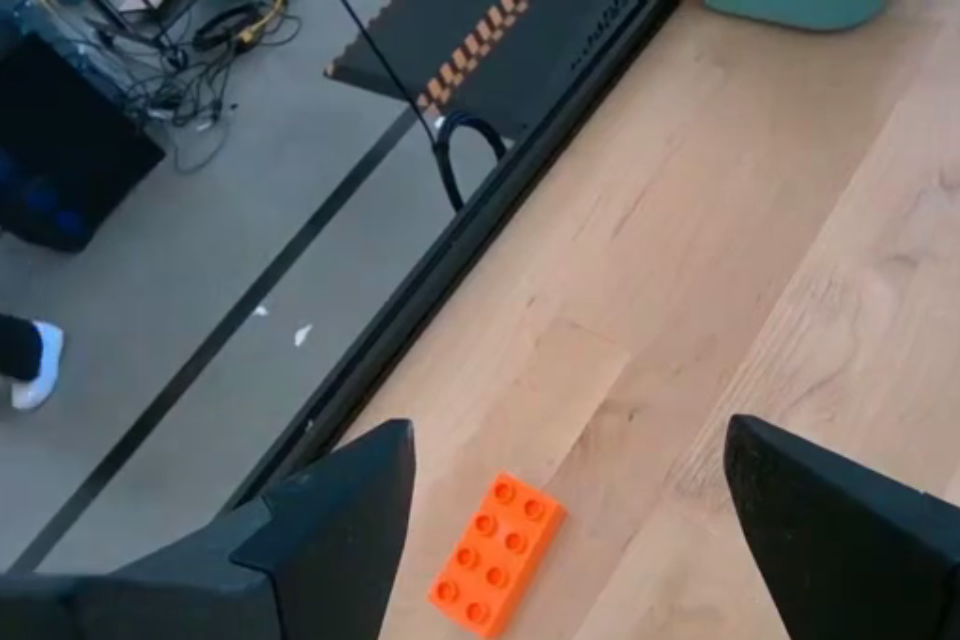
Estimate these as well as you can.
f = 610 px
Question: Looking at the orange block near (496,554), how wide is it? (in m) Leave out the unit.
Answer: 0.036

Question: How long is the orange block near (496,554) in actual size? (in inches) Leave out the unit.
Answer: 2.5

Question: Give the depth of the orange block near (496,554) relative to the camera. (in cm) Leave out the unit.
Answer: 26.1

